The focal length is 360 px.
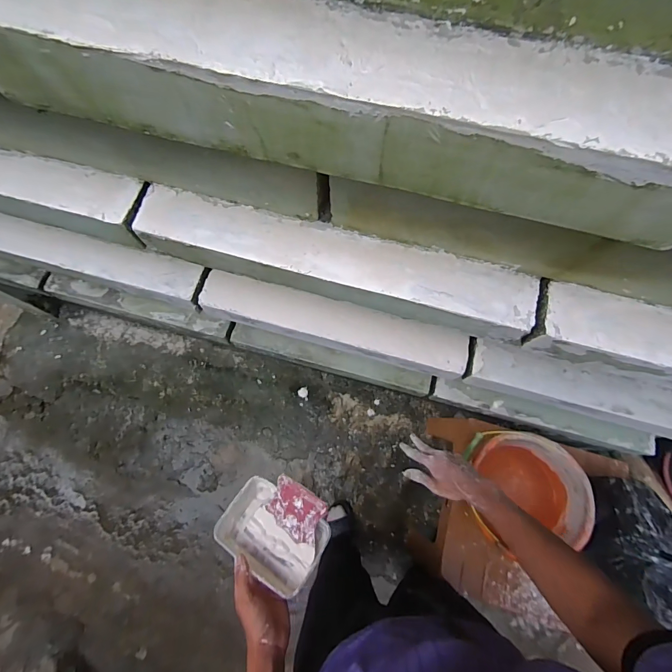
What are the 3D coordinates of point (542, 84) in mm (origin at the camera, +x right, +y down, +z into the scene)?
(140, -171, 243)

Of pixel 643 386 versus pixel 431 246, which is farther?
pixel 643 386

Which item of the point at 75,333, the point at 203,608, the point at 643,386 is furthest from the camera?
the point at 75,333

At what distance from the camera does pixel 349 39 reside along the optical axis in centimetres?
25.5

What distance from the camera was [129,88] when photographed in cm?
28.1

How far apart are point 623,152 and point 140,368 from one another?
1659 millimetres

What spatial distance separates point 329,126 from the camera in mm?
266

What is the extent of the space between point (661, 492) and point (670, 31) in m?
1.65

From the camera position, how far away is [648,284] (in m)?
0.46

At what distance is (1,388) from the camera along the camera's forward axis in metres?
1.49

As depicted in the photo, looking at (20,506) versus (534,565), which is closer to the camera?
(534,565)

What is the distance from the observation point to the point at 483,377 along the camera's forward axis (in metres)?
0.75

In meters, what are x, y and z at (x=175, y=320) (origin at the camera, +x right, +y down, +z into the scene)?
(-0.480, -0.046, 1.069)

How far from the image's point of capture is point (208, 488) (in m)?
1.39

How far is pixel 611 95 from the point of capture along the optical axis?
23.9 centimetres

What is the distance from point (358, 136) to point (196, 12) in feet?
0.48

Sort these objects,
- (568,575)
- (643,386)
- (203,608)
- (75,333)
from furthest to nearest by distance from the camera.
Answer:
(75,333) → (203,608) → (643,386) → (568,575)

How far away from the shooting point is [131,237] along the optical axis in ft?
1.84

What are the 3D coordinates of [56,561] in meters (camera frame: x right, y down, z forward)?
(-0.995, 0.802, 1.275)

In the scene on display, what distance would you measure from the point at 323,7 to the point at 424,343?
0.60 meters

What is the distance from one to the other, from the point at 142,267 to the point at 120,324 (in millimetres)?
919

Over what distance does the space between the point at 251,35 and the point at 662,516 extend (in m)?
1.07
